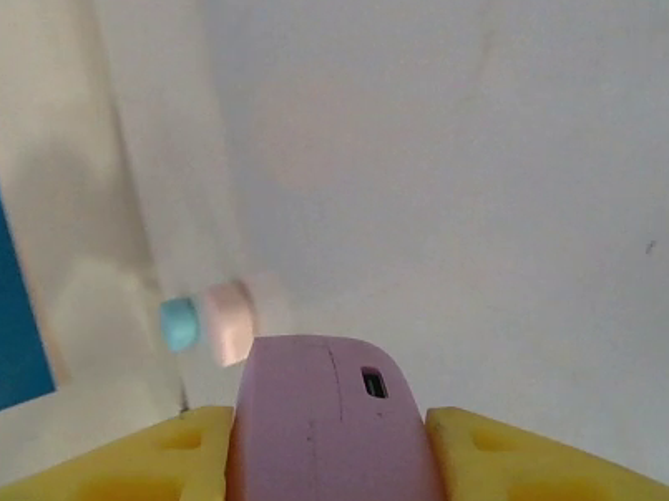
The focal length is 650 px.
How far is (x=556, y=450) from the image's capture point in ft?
0.26

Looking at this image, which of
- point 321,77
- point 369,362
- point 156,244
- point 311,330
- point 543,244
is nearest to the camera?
point 369,362

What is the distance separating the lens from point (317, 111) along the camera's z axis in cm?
27.6

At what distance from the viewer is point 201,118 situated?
0.42 metres

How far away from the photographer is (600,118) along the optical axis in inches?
6.00

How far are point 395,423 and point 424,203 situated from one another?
148 mm

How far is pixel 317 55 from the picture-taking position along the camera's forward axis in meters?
0.26

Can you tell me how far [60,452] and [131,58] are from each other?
17.91 inches

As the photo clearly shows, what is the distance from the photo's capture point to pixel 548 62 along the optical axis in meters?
0.16

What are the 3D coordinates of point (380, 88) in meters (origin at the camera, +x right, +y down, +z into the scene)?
(0.017, -0.058, 0.229)

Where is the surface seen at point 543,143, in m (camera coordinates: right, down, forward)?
(0.055, -0.028, 0.170)

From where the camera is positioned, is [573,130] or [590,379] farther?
[590,379]

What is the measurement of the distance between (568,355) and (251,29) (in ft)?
0.71

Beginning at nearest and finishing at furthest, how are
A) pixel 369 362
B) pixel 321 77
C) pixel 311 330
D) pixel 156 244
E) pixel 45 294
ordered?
pixel 369 362 → pixel 321 77 → pixel 311 330 → pixel 156 244 → pixel 45 294

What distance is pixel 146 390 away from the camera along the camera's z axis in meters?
0.77

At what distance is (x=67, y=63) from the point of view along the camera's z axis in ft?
2.21

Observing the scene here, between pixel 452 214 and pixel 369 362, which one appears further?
pixel 452 214

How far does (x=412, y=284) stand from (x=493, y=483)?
0.587 ft

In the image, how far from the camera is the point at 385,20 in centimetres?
21.5

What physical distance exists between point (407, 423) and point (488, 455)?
0.01 metres

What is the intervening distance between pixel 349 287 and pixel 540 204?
5.24 inches

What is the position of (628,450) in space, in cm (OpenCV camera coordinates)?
(7.8, 5.3, 17.7)
